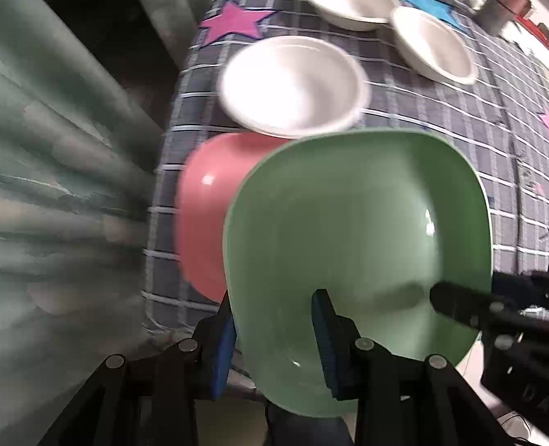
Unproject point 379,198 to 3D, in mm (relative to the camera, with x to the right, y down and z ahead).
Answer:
(55, -13, 123)

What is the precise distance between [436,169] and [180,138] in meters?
0.225

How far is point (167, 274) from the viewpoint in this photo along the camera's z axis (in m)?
0.222

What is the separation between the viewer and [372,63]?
0.243m

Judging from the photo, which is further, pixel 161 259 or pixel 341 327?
pixel 161 259

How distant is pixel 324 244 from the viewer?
4.81 inches

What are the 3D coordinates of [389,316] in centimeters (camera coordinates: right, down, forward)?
(6.4, 5.2, 12.2)

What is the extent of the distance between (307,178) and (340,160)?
1.9 centimetres

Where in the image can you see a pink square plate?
[205,209]

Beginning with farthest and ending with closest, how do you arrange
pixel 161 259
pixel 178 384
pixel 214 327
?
1. pixel 161 259
2. pixel 214 327
3. pixel 178 384

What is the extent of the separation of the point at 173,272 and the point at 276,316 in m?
0.141

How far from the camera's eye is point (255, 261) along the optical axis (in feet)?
0.375

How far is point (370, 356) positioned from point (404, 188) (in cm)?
9.4

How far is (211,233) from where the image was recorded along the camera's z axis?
21.9 cm

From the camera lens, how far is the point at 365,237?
12.3cm

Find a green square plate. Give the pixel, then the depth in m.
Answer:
[360,234], 0.123 m

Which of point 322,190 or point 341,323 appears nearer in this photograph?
point 341,323

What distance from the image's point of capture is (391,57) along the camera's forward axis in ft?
0.789

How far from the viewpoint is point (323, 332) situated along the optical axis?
8.7cm
